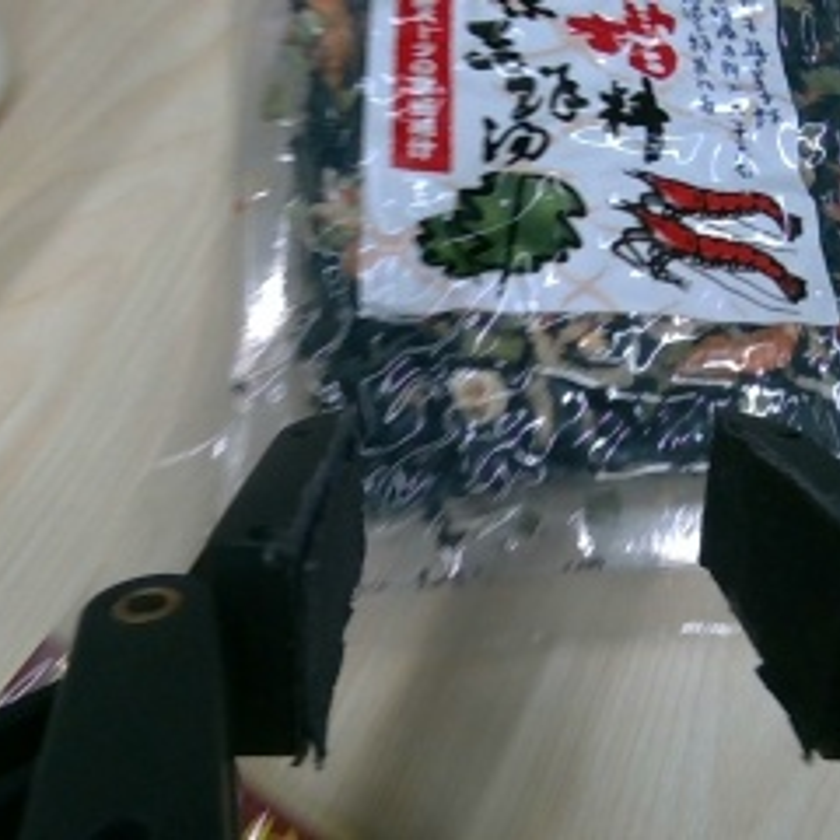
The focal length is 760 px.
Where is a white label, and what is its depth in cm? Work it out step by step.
Position in the image: (586, 183)
Edges: (369, 162), (796, 162)
Apparent size = 796 - 369 = 427 px
Real size ≈ 9.6 cm
Distance from the camera = focal length · real size / apparent size = 760 · 9.6 / 427 = 17.1 cm
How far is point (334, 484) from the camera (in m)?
0.086
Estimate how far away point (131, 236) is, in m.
0.170
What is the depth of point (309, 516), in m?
0.077
